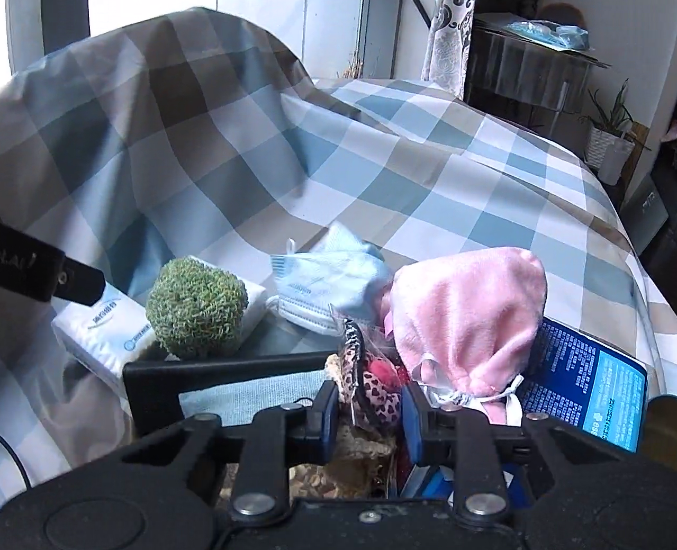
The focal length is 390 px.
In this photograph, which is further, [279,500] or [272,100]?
[272,100]

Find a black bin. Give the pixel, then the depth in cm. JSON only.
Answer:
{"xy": [213, 368], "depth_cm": 18.7}

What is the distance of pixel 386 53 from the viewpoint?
1218 millimetres

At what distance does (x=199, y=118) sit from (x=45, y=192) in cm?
18.0

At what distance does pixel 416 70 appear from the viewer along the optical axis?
121.2cm

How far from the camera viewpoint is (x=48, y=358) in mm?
230

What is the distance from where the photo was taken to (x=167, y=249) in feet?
1.023

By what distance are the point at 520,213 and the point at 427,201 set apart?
0.108m

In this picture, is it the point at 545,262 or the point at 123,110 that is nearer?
the point at 123,110

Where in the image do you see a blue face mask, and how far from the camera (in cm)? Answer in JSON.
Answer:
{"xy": [327, 279], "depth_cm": 24.8}

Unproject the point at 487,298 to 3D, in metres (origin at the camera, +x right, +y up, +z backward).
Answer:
(0.066, -0.010, -0.166)

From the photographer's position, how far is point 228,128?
392mm

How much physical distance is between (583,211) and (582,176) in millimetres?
182

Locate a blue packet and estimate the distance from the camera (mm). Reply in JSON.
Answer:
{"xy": [589, 385], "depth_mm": 174}

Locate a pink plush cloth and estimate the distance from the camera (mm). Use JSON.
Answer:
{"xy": [468, 310], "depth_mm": 166}

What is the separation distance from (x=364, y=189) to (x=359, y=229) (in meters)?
0.073

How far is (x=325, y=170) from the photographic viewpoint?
0.446 m

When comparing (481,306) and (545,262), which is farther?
(545,262)

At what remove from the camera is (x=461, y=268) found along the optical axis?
0.183 meters

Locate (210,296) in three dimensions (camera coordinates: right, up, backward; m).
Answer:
(-0.069, -0.011, -0.205)

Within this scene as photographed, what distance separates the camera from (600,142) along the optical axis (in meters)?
0.847

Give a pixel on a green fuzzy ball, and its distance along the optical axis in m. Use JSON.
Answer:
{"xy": [196, 307], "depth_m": 0.198}
